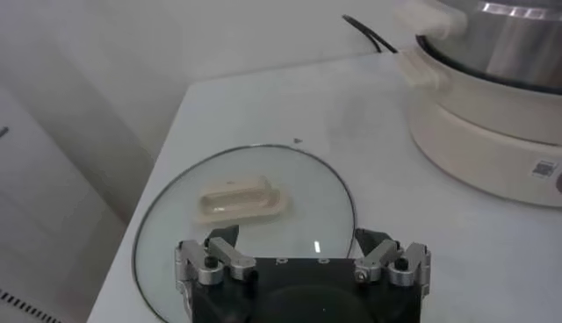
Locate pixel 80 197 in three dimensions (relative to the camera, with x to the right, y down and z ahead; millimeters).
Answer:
(-471, 80, 667)

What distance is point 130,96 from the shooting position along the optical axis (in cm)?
69.3

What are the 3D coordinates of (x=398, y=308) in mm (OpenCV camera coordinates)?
(52, 65, 128)

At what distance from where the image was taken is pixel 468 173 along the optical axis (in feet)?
1.173

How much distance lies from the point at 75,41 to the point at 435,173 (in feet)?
2.390

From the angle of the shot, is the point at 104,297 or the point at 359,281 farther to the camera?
the point at 104,297

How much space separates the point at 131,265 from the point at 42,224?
1.191ft

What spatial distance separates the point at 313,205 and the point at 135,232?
23.9 centimetres

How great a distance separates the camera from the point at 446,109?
13.56 inches

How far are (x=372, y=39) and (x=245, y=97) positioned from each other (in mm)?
321

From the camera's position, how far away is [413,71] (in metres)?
0.344

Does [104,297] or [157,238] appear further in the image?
[157,238]

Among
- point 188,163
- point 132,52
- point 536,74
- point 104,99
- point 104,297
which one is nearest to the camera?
point 536,74

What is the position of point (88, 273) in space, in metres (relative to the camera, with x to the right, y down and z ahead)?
(-0.449, 0.255, 0.660)

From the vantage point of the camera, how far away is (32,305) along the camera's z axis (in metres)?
0.542

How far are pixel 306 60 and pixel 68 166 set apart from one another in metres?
0.593

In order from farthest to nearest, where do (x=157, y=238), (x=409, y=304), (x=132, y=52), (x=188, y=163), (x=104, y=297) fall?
1. (x=132, y=52)
2. (x=188, y=163)
3. (x=157, y=238)
4. (x=104, y=297)
5. (x=409, y=304)

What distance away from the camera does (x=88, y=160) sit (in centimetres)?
80.8

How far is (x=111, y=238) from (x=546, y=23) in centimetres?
89.5

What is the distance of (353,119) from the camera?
50.4 cm

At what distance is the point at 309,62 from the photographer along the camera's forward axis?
68.1 centimetres

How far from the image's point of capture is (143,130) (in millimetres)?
757

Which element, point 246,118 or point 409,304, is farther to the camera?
point 246,118
